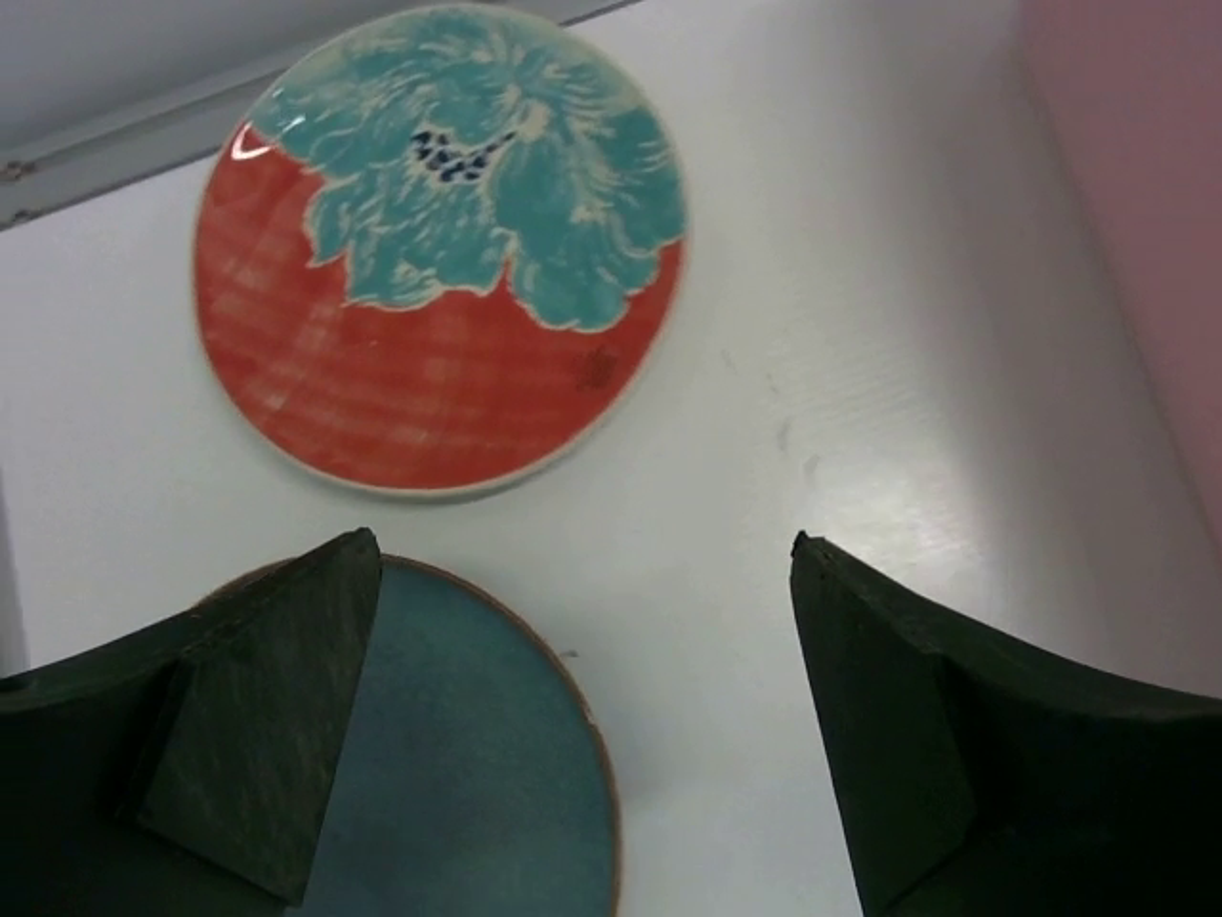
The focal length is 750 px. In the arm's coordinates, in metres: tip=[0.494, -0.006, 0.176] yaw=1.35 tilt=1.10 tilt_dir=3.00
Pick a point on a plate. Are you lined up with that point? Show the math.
Plate: pixel (443, 224)
Spot straight below the gripper: (657, 590)
Error right in the image ≈ -0.089 m
Error up in the image ≈ 0.159 m
Image right, in the arm's axes = (cos(yaw), sin(yaw)) = (cos(1.35), sin(1.35)) = (0.219, 0.976)
Image up, in the arm's axes = (-sin(yaw), cos(yaw)) = (-0.976, 0.219)
Move = error right · image right + error up · image up = -0.089 · (0.219, 0.976) + 0.159 · (-0.976, 0.219) = (-0.175, -0.052) m
New position = tip + move = (0.494, -0.006) + (-0.175, -0.052) = (0.319, -0.058) m
Length of the move = √((-0.175)² + (-0.052)²) = 0.183 m
Lined up (within 0.02 m)? 0.183 ≥ 0.02, so no
